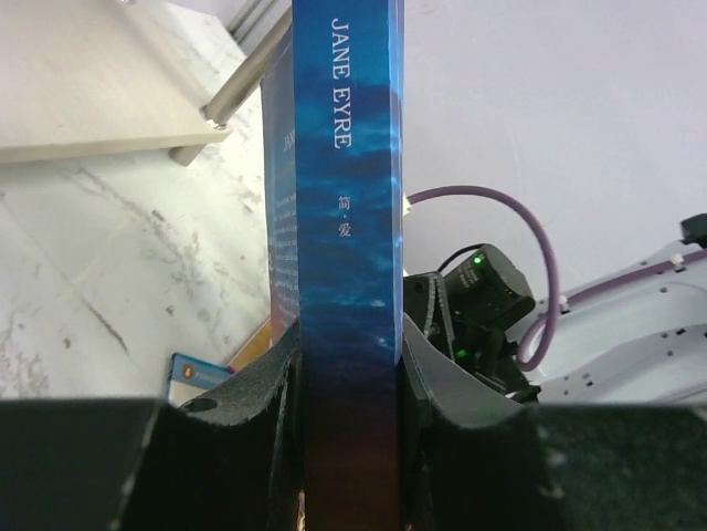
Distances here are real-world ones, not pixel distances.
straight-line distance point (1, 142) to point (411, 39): 25 inches
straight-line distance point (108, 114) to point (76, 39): 3 inches
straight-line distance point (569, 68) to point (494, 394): 29 inches
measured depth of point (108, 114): 13 inches
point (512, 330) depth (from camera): 16 inches
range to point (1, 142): 10 inches
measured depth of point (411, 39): 28 inches
